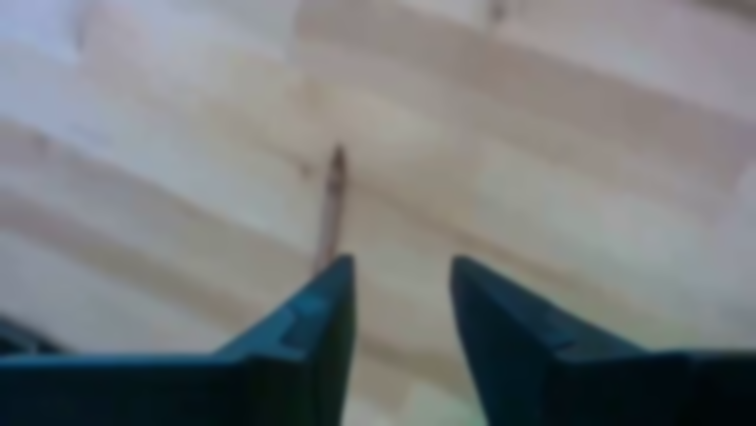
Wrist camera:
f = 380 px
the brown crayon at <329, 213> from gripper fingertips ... 10.8 centimetres.
